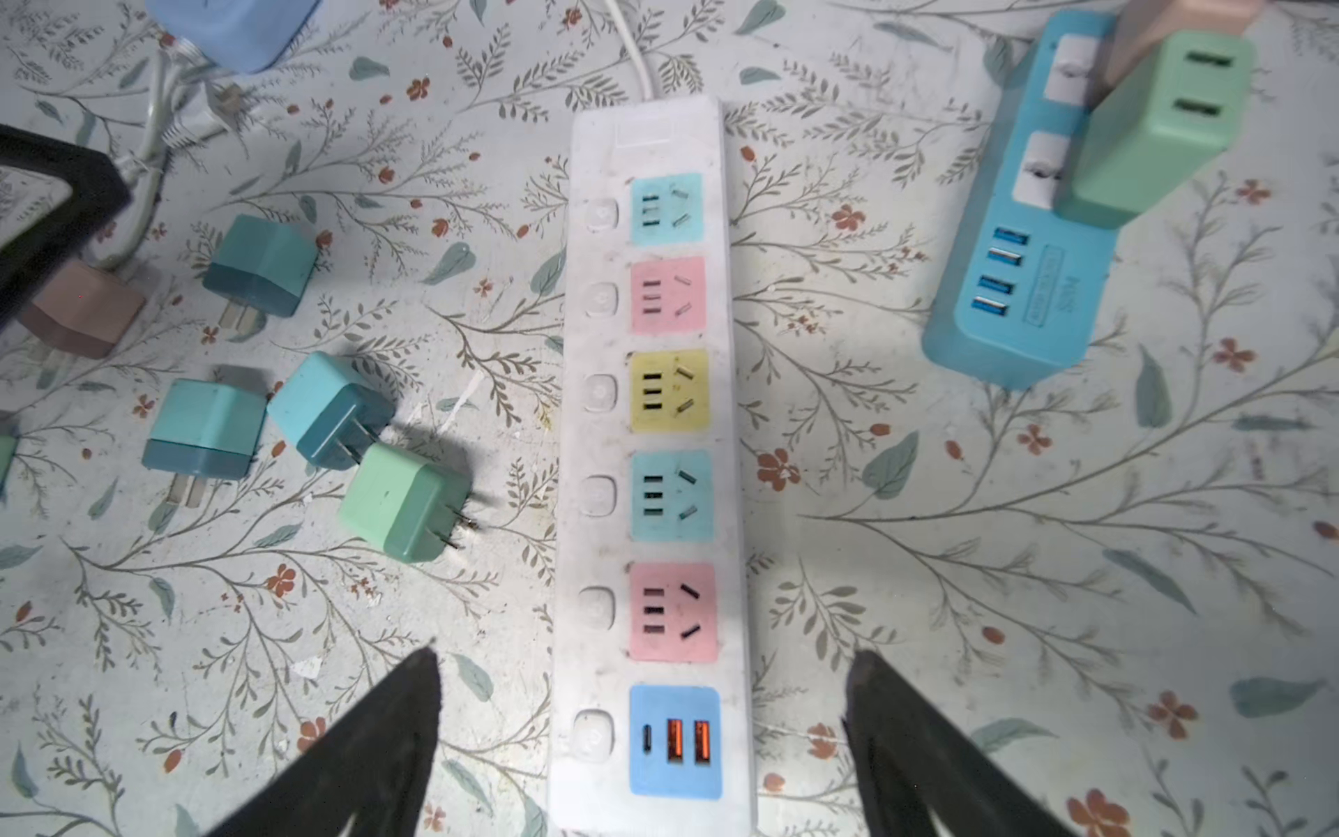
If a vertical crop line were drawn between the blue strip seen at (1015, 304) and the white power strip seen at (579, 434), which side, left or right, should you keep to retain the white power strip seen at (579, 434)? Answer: left
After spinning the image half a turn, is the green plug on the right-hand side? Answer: yes
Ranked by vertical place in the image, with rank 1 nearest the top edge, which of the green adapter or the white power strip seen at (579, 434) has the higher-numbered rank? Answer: the white power strip
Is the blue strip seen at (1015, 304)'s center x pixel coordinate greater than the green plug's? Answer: yes
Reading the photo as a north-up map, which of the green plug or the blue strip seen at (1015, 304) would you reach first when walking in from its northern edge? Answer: the blue strip
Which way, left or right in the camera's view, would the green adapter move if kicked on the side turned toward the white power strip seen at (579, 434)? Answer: right
